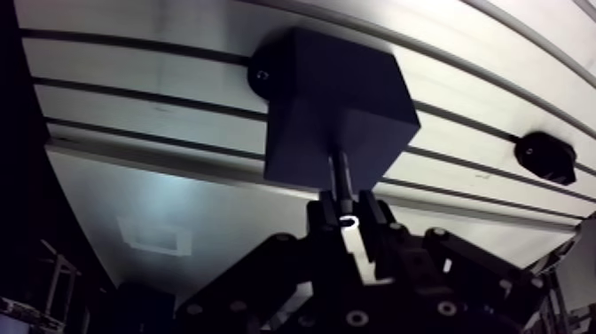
**Question:** Which is more close to camera, the table located at (133, 97) or the dark block located at (328, 97)?
**Answer:** dark block

**Question:** Tell me if the surface at (565, 103) is nearer to the camera than 23 inches.
**Answer:** Yes.

**Question:** The surface at (93, 99) vs the surface at (329, 83): is the first one nearer the camera?
**Answer:** No.

**Question:** distance from camera to the surface at (408, 133), in inches? Number only.
**Answer:** 7.2

**Question:** What distance is the surface at (568, 123) from the camera at, in inches? Number only.
**Answer:** 10.2

